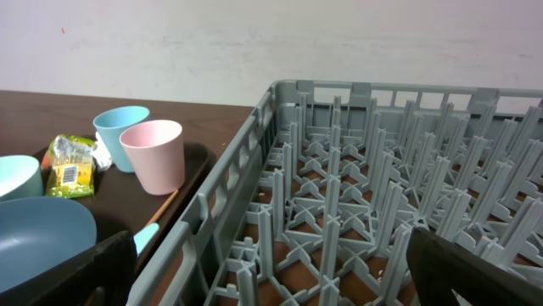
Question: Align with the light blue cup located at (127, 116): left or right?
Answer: Left

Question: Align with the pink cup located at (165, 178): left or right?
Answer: Left

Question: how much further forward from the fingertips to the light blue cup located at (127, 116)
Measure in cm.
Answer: 33.5 centimeters

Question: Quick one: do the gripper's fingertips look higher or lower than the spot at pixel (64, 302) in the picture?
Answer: Higher

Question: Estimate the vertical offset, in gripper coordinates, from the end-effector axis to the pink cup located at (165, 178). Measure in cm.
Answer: 11.0 centimeters down

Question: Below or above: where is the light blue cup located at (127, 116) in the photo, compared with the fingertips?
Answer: Above

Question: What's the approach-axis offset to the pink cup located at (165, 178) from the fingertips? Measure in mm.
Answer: 239 millimeters

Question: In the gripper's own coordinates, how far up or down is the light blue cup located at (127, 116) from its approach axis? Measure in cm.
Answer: 5.5 centimeters down

